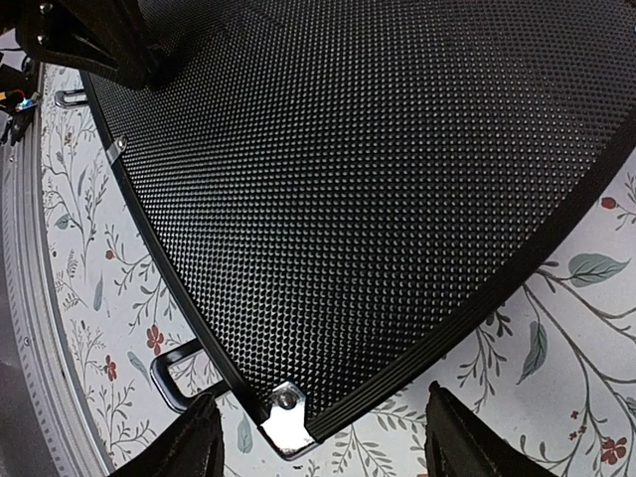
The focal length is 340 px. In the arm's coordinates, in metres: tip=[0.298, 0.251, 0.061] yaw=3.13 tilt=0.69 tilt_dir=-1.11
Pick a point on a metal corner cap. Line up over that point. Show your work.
Metal corner cap: pixel (283, 416)
Spot straight below the gripper: (324, 409)
Error right in the picture ≈ -0.010 m
Error up in the picture ≈ 0.000 m
Picture right, in the arm's axes = (cos(yaw), sin(yaw)) = (cos(3.13), sin(3.13)) = (-1.000, 0.012)
Picture up, in the arm's axes = (-sin(yaw), cos(yaw)) = (-0.012, -1.000)
Move = error right × picture right + error up × picture up = -0.010 × (-1.000, 0.012) + 0.000 × (-0.012, -1.000) = (0.010, 0.000) m
New position = tip + move = (0.298, 0.251) + (0.010, 0.000) = (0.308, 0.251) m
Length of the move = √(0.010² + 0.000²) = 0.010 m
Already lined up (within 0.02 m)? 0.010 < 0.02, so yes
